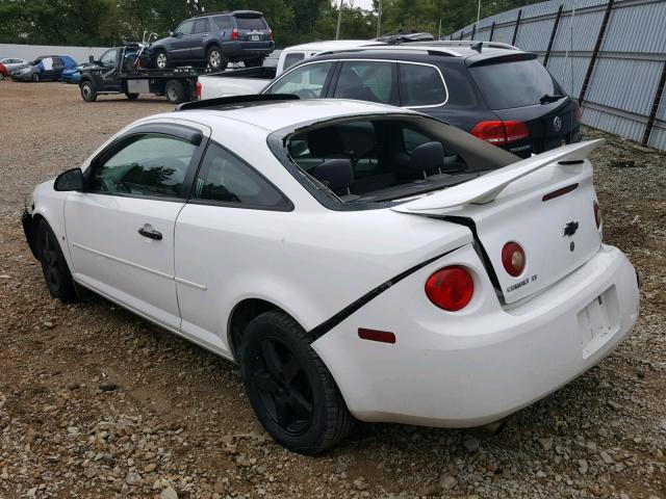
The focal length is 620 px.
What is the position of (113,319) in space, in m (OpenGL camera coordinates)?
(-1.56, -0.50, -4.41)

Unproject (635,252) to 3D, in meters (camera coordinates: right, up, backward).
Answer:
(2.61, -0.02, -5.34)

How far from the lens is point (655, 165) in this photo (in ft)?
27.7

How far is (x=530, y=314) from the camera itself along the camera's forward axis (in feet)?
7.88

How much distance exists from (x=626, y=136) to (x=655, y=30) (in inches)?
66.8

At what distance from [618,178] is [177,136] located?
20.8ft

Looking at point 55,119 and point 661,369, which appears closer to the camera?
point 661,369

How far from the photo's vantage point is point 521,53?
6.06m

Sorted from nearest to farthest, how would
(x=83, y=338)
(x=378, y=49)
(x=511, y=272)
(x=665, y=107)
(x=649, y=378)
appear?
(x=511, y=272)
(x=649, y=378)
(x=83, y=338)
(x=378, y=49)
(x=665, y=107)

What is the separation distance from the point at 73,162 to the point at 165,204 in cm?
797

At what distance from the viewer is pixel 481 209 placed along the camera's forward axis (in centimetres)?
244

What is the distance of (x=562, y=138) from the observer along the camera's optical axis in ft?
19.2

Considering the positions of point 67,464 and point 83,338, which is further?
point 83,338

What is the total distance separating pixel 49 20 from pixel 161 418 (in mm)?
61861

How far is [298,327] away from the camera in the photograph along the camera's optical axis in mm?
2609

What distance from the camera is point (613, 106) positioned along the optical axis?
11.0m

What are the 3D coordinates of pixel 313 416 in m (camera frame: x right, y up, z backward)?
(-0.08, -0.72, -2.69)

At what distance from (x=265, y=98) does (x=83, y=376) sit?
205 cm

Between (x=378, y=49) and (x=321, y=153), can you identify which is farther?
(x=378, y=49)

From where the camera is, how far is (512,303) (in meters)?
2.44

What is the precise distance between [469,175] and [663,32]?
26.9 ft

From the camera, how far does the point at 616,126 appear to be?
1088 centimetres

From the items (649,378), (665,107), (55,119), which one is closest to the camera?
(649,378)
